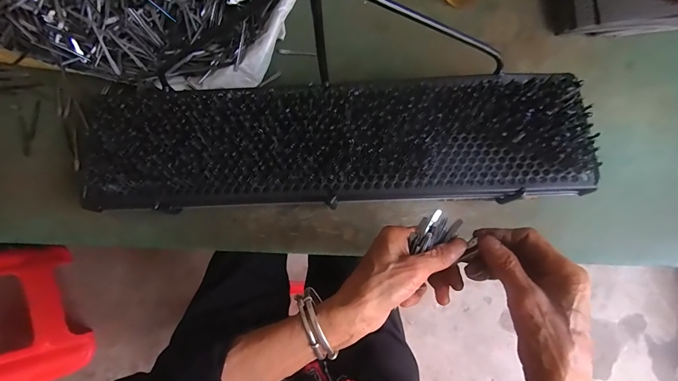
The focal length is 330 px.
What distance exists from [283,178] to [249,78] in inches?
7.19

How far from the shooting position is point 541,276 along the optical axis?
0.27 meters

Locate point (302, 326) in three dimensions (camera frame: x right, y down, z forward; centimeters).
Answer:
(-3.1, 11.5, 27.7)

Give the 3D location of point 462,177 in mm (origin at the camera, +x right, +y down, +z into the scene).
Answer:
(143, -15, 378)

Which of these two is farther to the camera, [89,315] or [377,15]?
[89,315]

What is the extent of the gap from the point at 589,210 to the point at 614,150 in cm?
9.1

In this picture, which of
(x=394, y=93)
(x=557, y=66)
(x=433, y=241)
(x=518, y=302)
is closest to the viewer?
(x=518, y=302)

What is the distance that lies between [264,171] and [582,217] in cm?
41.4

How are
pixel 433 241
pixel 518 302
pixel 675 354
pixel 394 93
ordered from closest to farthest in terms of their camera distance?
pixel 518 302 < pixel 433 241 < pixel 394 93 < pixel 675 354

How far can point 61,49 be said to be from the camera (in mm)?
458

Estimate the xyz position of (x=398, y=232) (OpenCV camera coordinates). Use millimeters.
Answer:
(56, 40, 310)

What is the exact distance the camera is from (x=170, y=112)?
0.40 m

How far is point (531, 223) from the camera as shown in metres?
0.43

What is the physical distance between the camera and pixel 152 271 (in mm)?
1064

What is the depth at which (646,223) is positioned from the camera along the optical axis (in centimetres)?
42.5

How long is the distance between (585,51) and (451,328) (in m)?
0.79

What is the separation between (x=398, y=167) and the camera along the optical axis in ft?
1.21

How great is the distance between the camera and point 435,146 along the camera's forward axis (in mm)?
371

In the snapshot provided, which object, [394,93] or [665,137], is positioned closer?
[394,93]

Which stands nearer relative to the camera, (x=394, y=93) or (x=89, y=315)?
(x=394, y=93)

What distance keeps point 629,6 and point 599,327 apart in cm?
94.4

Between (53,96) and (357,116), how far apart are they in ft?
1.56

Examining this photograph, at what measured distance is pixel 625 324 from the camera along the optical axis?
3.179 feet
